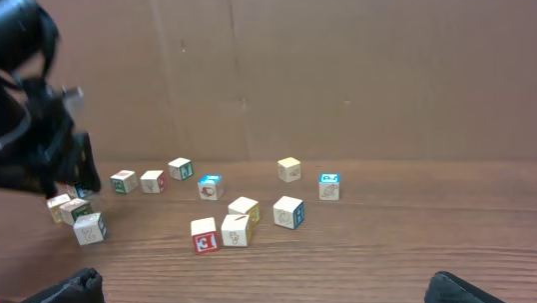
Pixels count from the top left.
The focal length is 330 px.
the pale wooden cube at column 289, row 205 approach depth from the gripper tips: 30.1 centimetres.
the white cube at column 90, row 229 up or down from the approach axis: Down.
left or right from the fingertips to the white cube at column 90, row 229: Left.
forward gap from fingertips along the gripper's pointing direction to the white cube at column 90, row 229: 28.5 centimetres.
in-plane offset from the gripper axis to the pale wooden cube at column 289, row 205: 2.1 centimetres right and 15.4 centimetres down.
